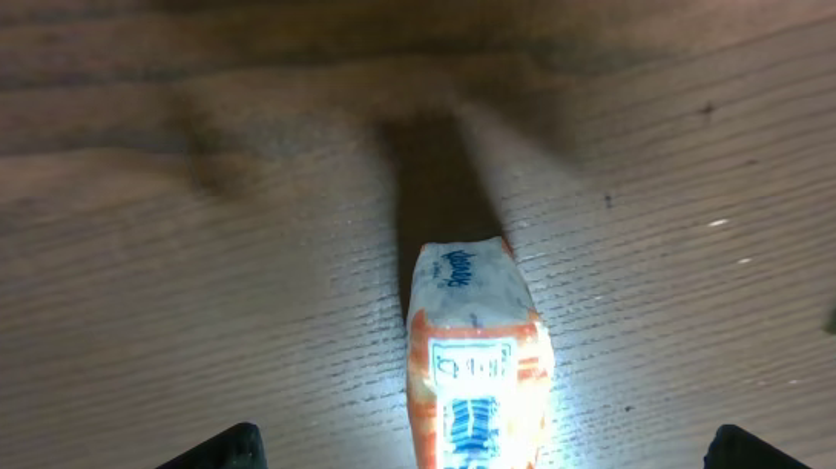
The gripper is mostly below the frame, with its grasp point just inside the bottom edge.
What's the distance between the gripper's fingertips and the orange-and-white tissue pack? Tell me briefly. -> About 18 mm straight-line.
